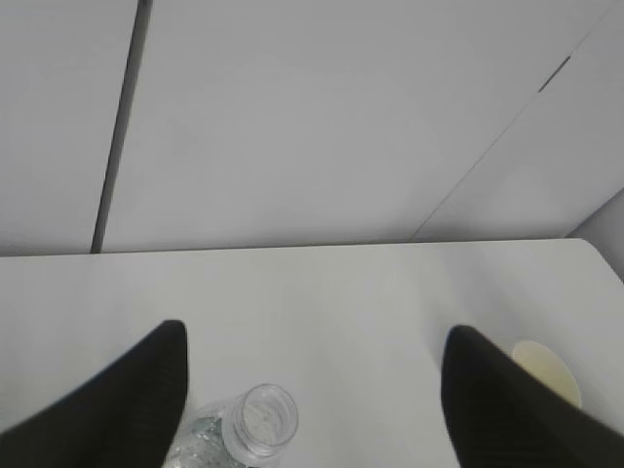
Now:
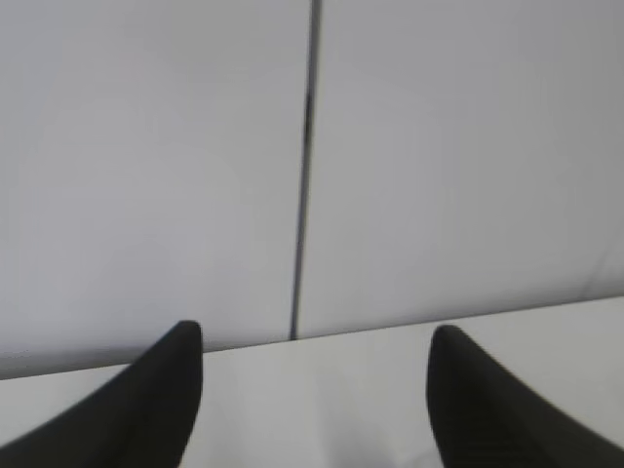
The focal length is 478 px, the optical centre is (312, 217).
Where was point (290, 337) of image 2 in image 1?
[90, 251]
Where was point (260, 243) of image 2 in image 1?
[58, 122]
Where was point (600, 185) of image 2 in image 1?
[455, 133]
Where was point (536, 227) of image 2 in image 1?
[388, 165]
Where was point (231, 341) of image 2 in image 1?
[10, 245]
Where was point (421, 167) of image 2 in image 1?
[285, 68]
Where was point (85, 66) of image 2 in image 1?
out of view
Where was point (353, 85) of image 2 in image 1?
out of view
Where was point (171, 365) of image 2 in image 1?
on the gripper
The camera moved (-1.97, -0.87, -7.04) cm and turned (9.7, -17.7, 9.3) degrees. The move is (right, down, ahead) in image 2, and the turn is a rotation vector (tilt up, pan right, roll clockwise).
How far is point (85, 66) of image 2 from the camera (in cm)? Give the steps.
Same point in image 1: out of view, so can't triangulate
Estimated depth: about 31.3 cm
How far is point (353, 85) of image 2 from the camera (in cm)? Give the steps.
Same point in image 1: out of view, so can't triangulate
Estimated depth: about 36.3 cm
